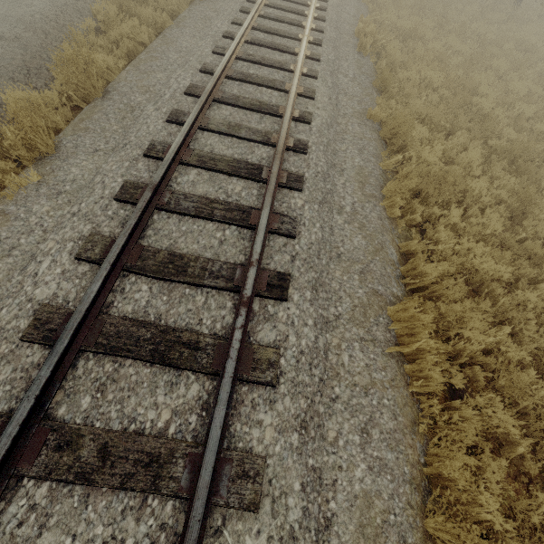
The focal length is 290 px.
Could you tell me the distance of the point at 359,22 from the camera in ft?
29.4

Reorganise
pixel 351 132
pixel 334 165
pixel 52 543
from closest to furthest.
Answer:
pixel 52 543 < pixel 334 165 < pixel 351 132

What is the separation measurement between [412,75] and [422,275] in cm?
698

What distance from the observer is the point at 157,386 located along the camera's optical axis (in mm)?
2789

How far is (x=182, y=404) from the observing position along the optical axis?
274 centimetres

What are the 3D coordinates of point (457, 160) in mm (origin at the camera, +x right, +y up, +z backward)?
(4302, 2579, -6635)

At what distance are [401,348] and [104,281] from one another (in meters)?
3.42

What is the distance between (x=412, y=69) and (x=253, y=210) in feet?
26.1

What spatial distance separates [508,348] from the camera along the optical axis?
13.3ft

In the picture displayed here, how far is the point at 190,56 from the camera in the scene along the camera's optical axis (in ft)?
21.8

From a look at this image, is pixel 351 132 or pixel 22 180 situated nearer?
pixel 22 180

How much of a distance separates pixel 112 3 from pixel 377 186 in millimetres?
9591

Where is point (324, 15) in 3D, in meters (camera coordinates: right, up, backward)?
(1.66, 8.08, -9.15)

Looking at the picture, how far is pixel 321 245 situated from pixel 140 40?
7302 millimetres

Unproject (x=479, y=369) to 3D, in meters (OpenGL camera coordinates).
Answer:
(2.84, -1.34, -3.91)

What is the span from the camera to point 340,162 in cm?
543

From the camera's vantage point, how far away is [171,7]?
853cm

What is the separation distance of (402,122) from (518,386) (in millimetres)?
5260

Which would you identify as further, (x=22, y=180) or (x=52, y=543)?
(x=22, y=180)

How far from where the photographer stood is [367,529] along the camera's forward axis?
8.32 feet

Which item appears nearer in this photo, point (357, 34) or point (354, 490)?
point (354, 490)

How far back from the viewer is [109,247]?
3472mm

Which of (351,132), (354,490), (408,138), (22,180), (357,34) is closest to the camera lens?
(354,490)
